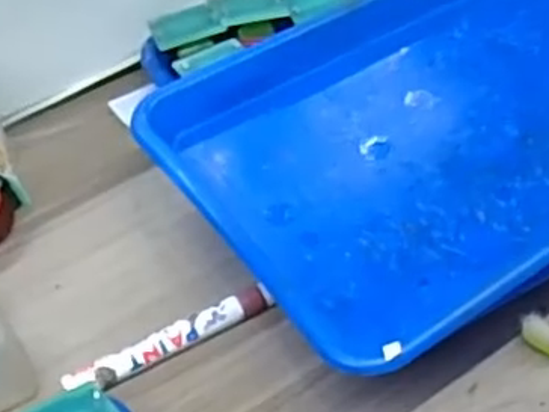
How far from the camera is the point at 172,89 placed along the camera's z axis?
56.0cm

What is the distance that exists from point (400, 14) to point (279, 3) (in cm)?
8.4

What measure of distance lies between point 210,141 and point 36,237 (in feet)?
0.41

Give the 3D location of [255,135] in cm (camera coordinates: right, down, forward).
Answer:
(-1.1, -4.4, 56.4)

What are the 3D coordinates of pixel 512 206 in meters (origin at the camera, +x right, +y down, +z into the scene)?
(0.136, -0.001, 0.495)

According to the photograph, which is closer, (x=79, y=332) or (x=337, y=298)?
(x=337, y=298)

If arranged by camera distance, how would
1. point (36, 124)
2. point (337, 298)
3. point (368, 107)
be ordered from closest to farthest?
point (337, 298) → point (368, 107) → point (36, 124)

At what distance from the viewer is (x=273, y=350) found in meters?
0.49

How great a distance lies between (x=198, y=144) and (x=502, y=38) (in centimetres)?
22.6

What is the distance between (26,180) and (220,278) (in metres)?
0.16

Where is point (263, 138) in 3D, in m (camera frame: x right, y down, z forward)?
(-0.006, -0.042, 0.561)

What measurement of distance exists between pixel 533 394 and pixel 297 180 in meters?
0.19

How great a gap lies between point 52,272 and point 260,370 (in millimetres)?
150

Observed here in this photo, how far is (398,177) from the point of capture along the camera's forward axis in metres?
0.53

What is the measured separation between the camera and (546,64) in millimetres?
586

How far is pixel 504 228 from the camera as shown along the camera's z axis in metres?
0.48

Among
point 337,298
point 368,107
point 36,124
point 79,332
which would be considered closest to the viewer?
point 337,298

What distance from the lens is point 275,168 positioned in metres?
0.54

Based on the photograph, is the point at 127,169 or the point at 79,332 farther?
the point at 127,169

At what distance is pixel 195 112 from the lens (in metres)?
0.56

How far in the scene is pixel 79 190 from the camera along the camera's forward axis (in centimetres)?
59.7

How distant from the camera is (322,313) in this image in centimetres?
45.6
